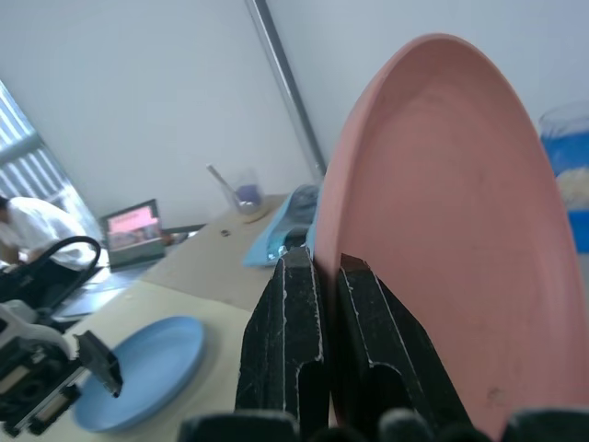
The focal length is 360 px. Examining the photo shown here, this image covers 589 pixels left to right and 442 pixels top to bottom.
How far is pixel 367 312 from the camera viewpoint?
6.8cm

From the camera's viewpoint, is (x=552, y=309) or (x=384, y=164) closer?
(x=384, y=164)

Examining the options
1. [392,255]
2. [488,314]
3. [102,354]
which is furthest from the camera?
[102,354]

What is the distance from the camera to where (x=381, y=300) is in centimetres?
7.2

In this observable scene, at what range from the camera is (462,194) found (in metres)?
0.162

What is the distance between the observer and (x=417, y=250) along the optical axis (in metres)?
0.139

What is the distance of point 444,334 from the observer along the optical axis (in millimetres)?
141

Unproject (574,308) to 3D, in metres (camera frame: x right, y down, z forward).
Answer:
(0.146, 0.045, 0.184)

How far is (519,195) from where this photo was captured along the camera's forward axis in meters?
0.184

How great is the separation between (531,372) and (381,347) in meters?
0.147

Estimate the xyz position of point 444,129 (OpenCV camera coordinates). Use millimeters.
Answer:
(66, -39, 154)

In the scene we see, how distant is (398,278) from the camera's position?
5.08 inches

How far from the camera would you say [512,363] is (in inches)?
6.29

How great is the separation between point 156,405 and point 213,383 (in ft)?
0.227

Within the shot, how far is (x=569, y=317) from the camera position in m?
0.182

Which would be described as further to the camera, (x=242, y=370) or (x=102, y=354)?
(x=102, y=354)

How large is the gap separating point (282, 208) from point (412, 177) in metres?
0.621

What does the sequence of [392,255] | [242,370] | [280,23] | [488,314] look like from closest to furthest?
[242,370] → [392,255] → [488,314] → [280,23]

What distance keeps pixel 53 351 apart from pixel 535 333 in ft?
0.982

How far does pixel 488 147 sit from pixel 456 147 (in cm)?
2.4

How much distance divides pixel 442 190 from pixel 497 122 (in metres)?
0.050

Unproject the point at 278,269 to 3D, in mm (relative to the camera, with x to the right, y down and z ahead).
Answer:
(-2, 11, 80)

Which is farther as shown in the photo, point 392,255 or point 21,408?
point 21,408
